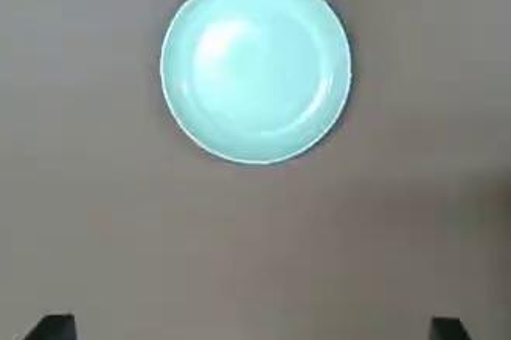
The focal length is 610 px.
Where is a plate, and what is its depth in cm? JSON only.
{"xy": [255, 67], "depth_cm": 65.0}
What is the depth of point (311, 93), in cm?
65.2
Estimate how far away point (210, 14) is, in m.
0.64
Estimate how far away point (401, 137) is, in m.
0.67
